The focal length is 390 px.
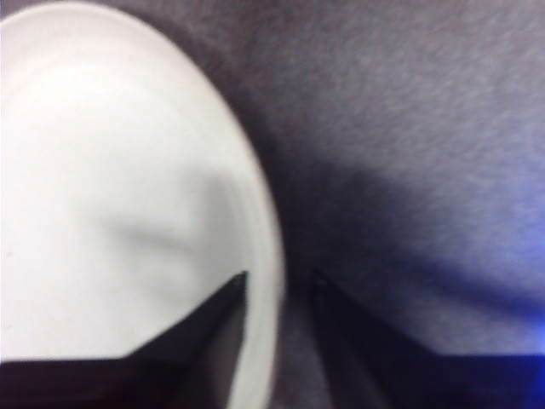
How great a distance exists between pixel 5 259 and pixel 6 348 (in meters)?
0.05

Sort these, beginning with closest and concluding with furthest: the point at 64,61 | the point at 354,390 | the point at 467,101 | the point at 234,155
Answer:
the point at 354,390 < the point at 467,101 < the point at 234,155 < the point at 64,61

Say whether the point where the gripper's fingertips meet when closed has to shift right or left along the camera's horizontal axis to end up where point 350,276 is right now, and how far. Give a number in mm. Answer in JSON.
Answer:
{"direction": "right", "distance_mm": 24}

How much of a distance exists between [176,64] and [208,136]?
1.08 inches

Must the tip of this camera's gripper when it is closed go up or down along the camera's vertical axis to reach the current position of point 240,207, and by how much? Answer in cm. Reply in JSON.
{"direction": "up", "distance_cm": 2.6}

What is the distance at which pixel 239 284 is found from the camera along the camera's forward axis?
0.12 meters

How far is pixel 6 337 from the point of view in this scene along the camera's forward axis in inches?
7.60

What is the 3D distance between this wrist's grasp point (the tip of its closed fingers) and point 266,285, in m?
0.004

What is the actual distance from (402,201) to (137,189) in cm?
9.8

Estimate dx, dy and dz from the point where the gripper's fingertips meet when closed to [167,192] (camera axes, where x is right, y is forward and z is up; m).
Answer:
(-0.042, 0.012, 0.032)

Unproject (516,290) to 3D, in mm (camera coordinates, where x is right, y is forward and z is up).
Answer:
(66, 108, -24)

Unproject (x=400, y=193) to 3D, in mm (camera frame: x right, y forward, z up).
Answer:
(37, 118, 3)

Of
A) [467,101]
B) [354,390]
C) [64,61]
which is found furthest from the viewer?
[64,61]

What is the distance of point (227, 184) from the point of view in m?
0.13

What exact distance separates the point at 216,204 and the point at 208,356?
0.06 metres

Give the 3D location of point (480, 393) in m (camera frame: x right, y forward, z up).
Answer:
(0.027, 0.052, -0.025)

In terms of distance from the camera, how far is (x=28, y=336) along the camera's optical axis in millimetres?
186

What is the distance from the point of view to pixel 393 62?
11.5 cm

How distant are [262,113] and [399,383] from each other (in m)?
0.10

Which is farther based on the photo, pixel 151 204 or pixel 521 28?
pixel 151 204

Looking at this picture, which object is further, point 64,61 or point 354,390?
point 64,61

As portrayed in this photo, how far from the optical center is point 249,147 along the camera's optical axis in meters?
0.13

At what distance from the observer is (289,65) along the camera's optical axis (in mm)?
128

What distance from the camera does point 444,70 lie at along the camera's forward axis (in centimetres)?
11.0

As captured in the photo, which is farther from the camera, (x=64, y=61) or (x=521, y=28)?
(x=64, y=61)

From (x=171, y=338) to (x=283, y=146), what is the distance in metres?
0.07

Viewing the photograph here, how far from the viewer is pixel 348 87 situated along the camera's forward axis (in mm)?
121
